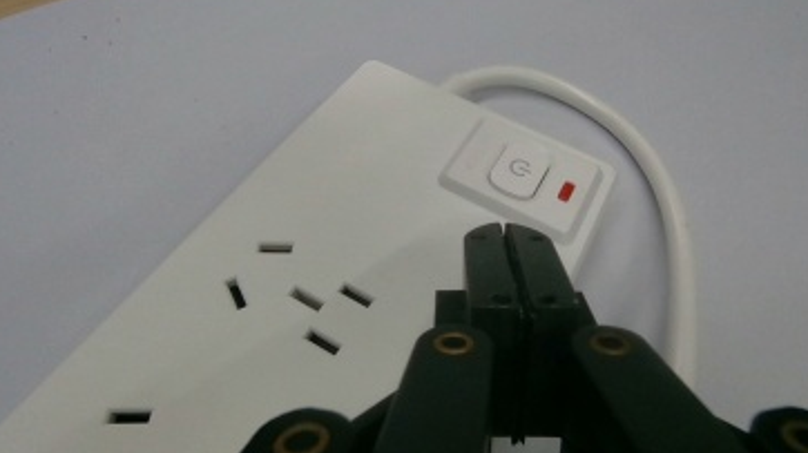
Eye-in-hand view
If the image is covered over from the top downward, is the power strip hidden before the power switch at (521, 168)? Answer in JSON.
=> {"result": "no"}
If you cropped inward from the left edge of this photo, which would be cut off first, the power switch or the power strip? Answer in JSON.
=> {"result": "the power strip"}
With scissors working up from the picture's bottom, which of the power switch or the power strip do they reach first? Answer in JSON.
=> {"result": "the power strip"}
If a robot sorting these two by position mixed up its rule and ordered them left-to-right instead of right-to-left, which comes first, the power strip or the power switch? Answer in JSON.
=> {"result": "the power strip"}
